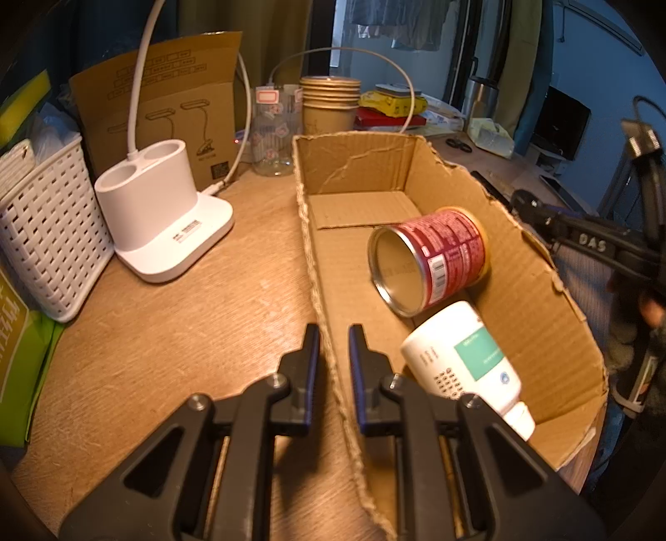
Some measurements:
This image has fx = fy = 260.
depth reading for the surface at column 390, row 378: 79 millimeters
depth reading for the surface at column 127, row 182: 132 millimeters
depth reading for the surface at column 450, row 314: 101 millimeters
